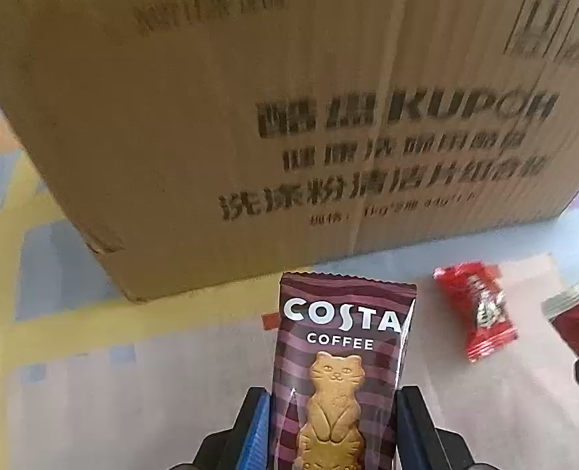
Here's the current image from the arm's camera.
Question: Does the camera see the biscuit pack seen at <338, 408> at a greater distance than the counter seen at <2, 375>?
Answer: No.

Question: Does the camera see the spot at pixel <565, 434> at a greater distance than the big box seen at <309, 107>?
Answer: Yes.

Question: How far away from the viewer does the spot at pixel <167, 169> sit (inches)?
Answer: 4.6 inches.

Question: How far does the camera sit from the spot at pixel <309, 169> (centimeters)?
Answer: 12.9 centimeters.

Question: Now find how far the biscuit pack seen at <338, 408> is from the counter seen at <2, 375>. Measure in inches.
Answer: 6.5 inches.

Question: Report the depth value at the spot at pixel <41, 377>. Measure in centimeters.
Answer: 15.6 centimeters.

